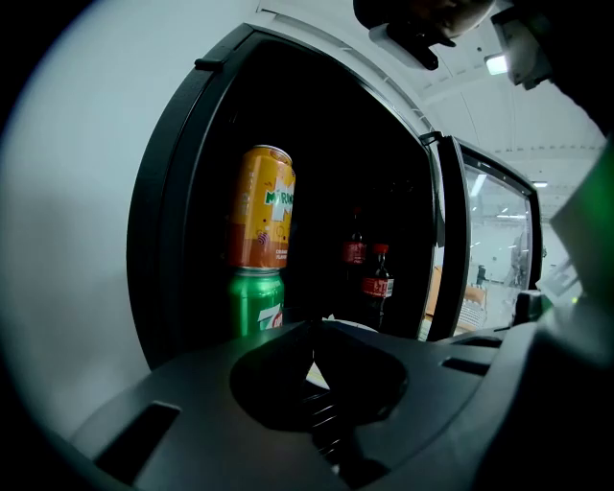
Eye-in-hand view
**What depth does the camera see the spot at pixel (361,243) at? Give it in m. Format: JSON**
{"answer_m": 0.287}

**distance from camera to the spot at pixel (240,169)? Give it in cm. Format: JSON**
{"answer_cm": 10.2}

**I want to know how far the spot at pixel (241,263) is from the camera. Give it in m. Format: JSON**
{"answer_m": 0.101}

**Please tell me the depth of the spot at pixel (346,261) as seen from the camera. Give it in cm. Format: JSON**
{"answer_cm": 29.0}

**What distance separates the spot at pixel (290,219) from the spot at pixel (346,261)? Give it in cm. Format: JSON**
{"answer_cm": 19.4}

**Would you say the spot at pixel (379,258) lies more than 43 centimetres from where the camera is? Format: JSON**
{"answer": false}

